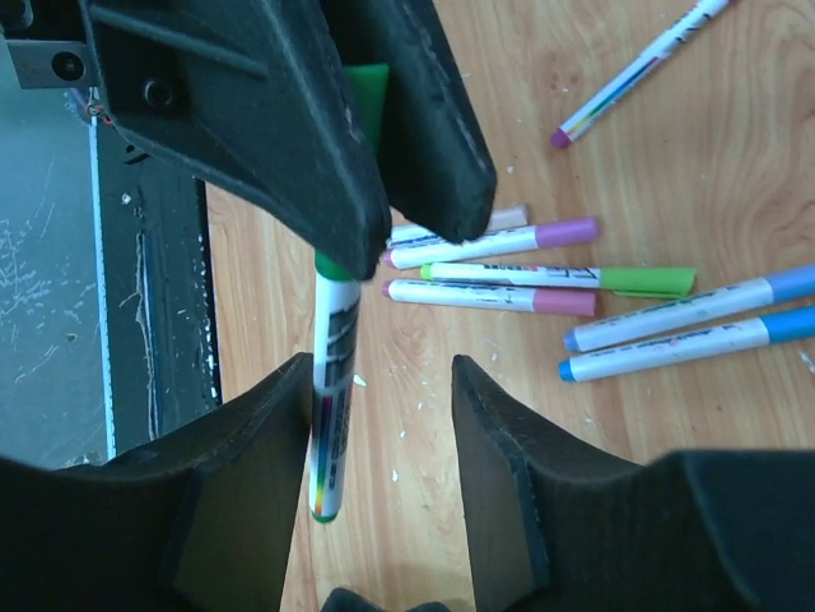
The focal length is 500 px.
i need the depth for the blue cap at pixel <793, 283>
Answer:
about 214mm
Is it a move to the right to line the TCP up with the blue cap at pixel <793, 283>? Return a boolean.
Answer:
true
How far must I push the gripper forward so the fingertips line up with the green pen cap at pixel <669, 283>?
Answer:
about 78mm
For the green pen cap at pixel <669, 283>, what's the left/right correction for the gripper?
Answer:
right: 133mm
